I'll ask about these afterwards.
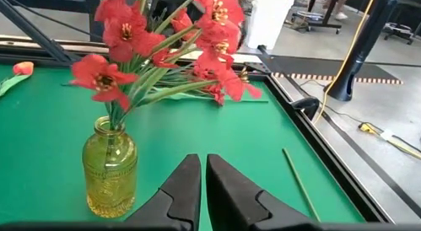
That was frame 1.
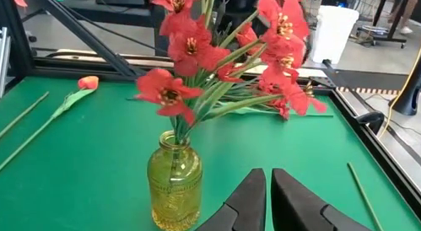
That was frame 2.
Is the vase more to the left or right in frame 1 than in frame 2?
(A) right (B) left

(B)

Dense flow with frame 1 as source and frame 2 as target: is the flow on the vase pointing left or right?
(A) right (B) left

(A)

